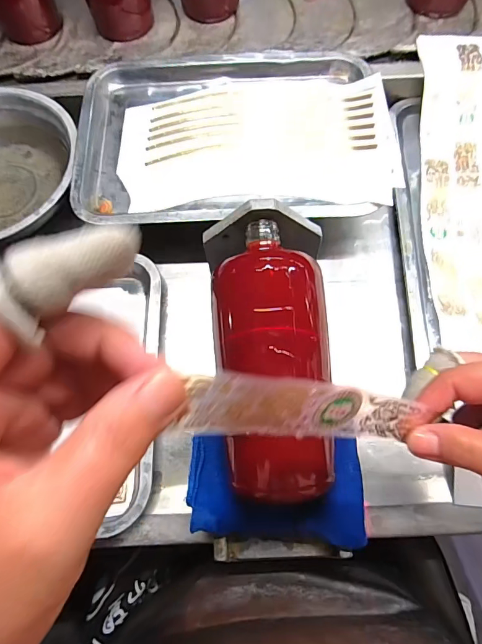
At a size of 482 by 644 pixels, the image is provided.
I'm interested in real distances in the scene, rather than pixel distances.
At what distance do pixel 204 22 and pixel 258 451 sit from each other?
1.791 feet

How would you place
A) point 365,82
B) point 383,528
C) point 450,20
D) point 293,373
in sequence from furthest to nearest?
point 450,20
point 365,82
point 383,528
point 293,373

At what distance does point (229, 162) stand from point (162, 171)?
7.0 cm

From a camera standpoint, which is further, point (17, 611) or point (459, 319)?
point (459, 319)

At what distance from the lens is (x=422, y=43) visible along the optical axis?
459 mm

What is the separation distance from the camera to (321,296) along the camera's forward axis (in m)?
0.277

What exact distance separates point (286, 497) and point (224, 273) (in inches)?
6.30

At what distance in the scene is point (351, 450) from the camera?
0.979ft

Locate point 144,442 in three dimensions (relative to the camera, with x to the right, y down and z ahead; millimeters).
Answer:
(-30, 38, 121)

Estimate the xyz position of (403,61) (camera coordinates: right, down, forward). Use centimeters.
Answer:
(19.6, -31.3, 46.3)

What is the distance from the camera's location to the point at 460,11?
0.491 metres

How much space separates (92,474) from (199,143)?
0.382 m

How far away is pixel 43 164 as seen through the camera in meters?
0.462

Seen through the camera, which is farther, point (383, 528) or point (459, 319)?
point (459, 319)

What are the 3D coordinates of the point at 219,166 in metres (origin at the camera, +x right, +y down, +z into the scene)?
(-0.023, -0.161, 0.400)

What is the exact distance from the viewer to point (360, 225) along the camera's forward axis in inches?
16.73

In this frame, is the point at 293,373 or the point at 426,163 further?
the point at 426,163

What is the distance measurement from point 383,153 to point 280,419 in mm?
313

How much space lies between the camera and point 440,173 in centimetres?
43.4

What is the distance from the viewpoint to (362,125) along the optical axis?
38.7cm

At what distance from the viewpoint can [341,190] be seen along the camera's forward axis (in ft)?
1.225

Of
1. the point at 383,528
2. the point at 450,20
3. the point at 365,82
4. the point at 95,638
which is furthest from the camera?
the point at 450,20

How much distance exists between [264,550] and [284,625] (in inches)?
1.93
